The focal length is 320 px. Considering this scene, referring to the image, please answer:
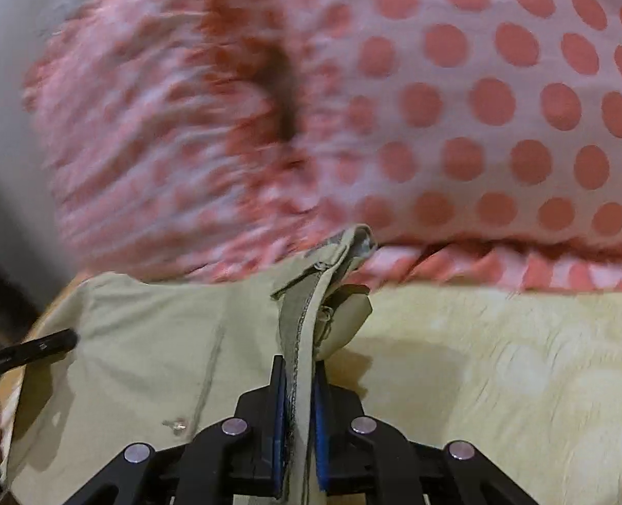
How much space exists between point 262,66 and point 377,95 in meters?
0.187

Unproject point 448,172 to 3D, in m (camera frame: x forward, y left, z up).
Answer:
(0.191, -0.090, 0.055)

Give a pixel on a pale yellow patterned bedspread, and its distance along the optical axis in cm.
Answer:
(555,386), 12.3 cm

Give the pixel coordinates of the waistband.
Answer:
(300, 319)

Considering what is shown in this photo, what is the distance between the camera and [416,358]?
0.575ft

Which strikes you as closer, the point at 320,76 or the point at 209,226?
the point at 320,76

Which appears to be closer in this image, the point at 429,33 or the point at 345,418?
the point at 345,418

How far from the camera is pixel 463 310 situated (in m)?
0.190

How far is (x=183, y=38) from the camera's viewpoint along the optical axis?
0.834ft

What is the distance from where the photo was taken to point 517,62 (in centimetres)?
13.4

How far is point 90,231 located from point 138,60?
25.2 cm

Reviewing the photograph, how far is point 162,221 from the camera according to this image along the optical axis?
0.327 m

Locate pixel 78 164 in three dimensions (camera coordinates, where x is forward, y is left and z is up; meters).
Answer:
(0.346, 0.320, 0.133)

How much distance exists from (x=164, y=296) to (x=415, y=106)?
22.8cm

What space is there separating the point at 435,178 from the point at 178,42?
0.924 feet

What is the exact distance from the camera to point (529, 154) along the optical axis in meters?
0.156

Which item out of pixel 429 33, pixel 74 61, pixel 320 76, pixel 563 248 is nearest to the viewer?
pixel 429 33

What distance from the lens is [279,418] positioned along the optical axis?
0.078 metres

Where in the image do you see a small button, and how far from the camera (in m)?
(177,425), 0.150 m

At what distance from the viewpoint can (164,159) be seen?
1.000ft
